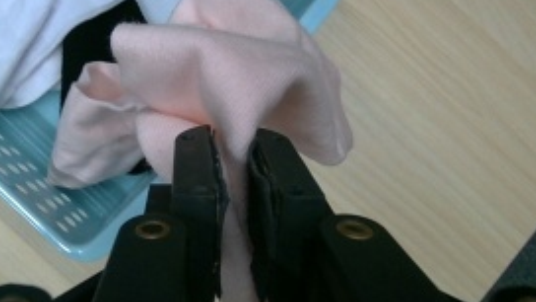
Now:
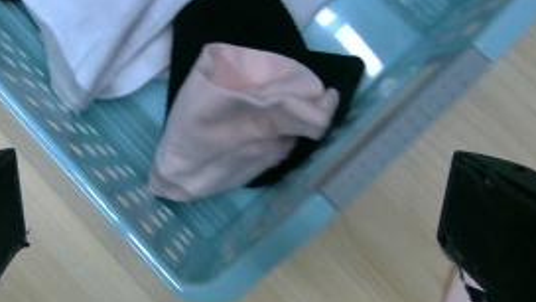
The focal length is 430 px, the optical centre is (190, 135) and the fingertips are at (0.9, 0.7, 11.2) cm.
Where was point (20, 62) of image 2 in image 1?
out of view
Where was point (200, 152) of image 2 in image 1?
[83, 149]
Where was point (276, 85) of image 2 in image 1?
[131, 95]
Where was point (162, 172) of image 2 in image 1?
[57, 166]
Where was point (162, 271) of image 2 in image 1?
[53, 238]
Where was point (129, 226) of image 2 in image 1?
[26, 207]
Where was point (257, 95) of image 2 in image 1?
[117, 103]
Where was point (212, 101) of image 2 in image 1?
[84, 109]
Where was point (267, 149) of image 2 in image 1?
[136, 142]
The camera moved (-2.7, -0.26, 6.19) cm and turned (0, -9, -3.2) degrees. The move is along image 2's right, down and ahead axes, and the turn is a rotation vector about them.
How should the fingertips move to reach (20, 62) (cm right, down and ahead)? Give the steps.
Same point in image 1: out of view, so can't triangulate
Depth ≈ 22.3 cm
Right of the camera = (x − centre x) × depth / focal length = (20 − 190) × 22.3 / 430 = -8.8 cm
Down from the camera = (y − centre y) × depth / focal length = (62 − 135) × 22.3 / 430 = -3.8 cm
Offset = (right, down, depth) − fingertips = (-8.8, -3.8, 22.3) − (0.9, 0.7, 11.2) = (-9.7, -4.5, 11.1) cm
Between the fingers? no
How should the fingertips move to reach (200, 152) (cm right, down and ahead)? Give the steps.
Same point in image 1: (83, 149)
Lens distortion: small
With the camera's turn undone = (83, 149) rotated by (0, 9, 3.2) degrees = (152, 145)
Shift in x = 152 − 200 = -48 px
Pixels from centre = 152 − 190 = -38 px
Depth = (focal length × move right − pixels from centre × move ahead) / shift = (430 × (-2.7) − (-38) × 6.19) / (-48) = (-1161 − (-235.22)) / (-48) = -925.78 / (-48) = 19.3 cm
Right of the camera = (x − centre x) × depth / focal length = (200 − 190) × 19.3 / 430 = 0.4 cm
Down from the camera = (y − centre y) × depth / focal length = (152 − 135) × 19.3 / 430 = 0.8 cm
Offset = (right, down, depth) − fingertips = (0.4, 0.8, 19.3) − (0.9, 0.7, 11.2) = (-0.5, 0.1, 8.1) cm
Between the fingers? no
